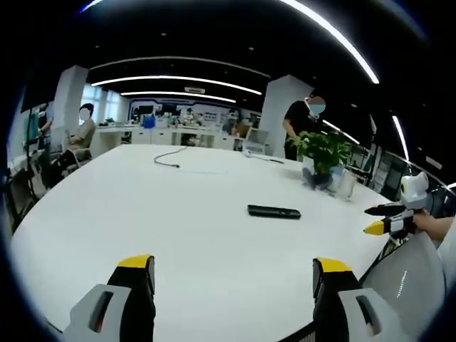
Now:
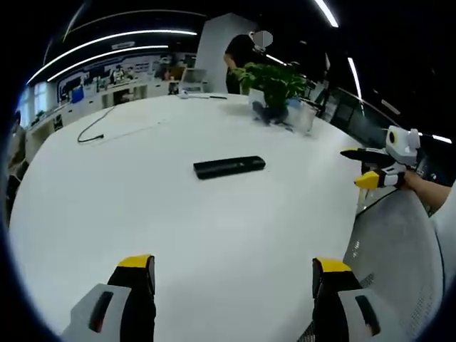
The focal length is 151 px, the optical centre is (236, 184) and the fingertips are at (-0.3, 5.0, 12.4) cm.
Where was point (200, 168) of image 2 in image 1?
[252, 208]
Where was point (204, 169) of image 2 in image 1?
[254, 209]
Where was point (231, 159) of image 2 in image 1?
[276, 208]
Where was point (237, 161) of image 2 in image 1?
[280, 210]
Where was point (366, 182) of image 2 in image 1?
[373, 229]
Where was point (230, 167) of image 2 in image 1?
[274, 213]
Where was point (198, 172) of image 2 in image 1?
[250, 210]
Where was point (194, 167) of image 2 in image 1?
[248, 207]
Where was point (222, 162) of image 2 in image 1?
[269, 208]
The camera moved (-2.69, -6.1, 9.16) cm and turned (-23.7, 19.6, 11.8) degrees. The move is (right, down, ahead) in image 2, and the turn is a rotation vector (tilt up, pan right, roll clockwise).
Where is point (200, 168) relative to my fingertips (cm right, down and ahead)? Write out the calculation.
Match in image 1: (252, 208)
Lens distortion: small
With the camera's turn undone = (252, 208) rotated by (23.7, -19.6, -11.8) degrees = (197, 146)
Disparity in y = 146 - 168 = -22 px
Pixels from centre = 146 - 184 = -38 px
Depth = (focal length · move down - pixels from centre · move ahead) / disparity = (151 · (-6.1) - (-38) · 9.16) / (-22) = (-921.1 - (-348.08)) / (-22) = -573.02 / (-22) = 26.0 cm
Right of the camera = (x - centre x) · depth / focal length = (200 - 236) · 26.0 / 151 = -6.2 cm
Down from the camera = (y - centre y) · depth / focal length = (168 - 184) · 26.0 / 151 = -2.8 cm
Offset = (right, down, depth) - fingertips = (-6.2, -2.8, 26.0) - (-0.3, 5.0, 12.4) = (-5.9, -7.8, 13.6) cm
Is that point where the fingertips would close? no
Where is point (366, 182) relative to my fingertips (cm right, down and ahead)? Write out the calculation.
Match in image 1: (373, 229)
Lens distortion: too large to triangulate
Depth by eye ≈ 19.1 cm
Right of the camera ≈ 22.7 cm
Down from the camera ≈ -0.4 cm
Offset = (right, down, depth) - fingertips = (22.7, -0.4, 19.1) - (-0.3, 5.0, 12.4) = (23.0, -5.4, 6.7) cm
Is that point where the fingertips would close? no
